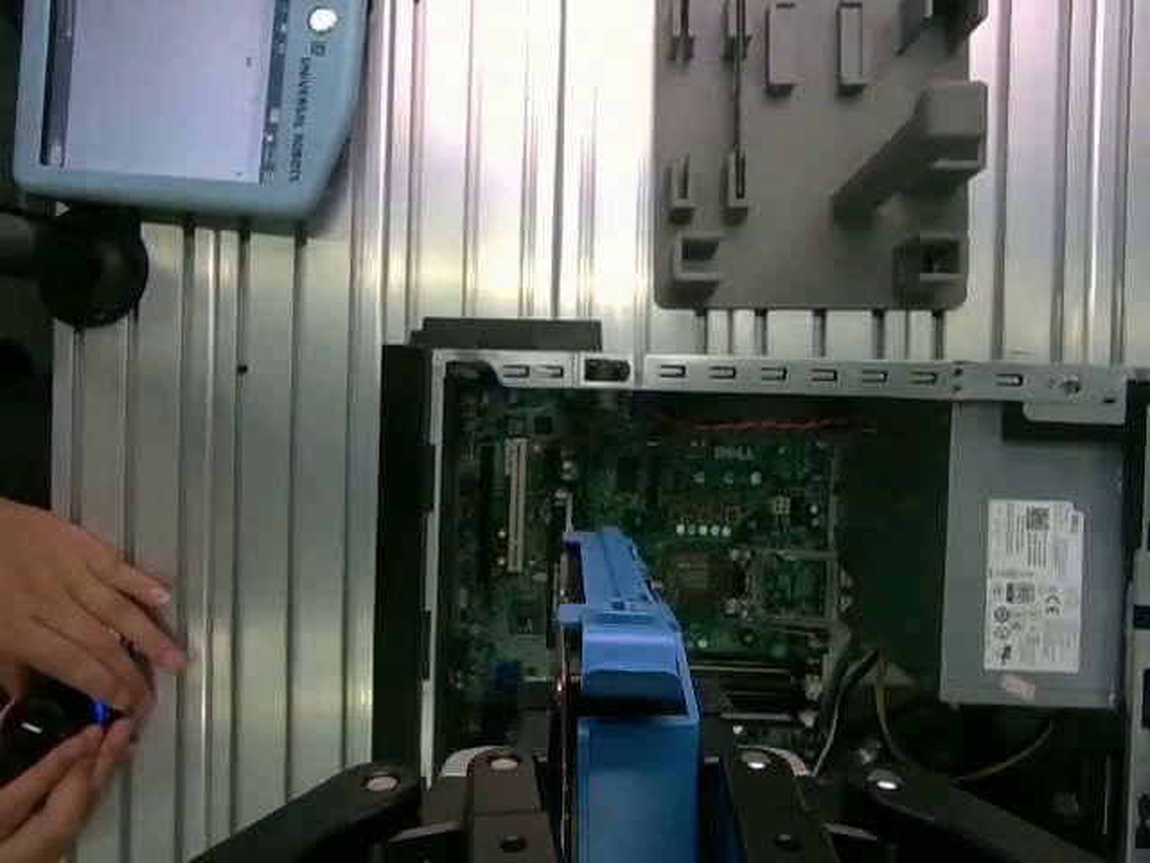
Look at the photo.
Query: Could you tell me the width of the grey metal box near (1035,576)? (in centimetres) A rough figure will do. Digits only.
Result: 15
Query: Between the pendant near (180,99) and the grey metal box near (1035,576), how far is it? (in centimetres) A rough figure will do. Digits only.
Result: 57
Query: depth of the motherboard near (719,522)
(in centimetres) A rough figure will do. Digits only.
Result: 47
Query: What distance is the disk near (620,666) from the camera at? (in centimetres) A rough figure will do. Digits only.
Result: 13
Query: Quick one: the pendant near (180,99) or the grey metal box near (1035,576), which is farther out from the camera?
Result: pendant
